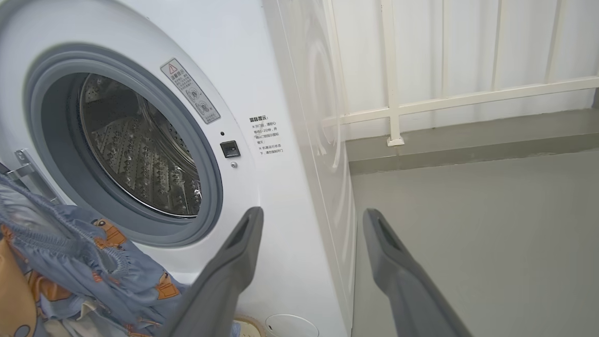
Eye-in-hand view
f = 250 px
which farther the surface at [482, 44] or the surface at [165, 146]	The surface at [482, 44].
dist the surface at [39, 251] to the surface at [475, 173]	1120 mm.
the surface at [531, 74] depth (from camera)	840 mm.
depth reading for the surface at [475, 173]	908 mm.
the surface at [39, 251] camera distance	231 mm.
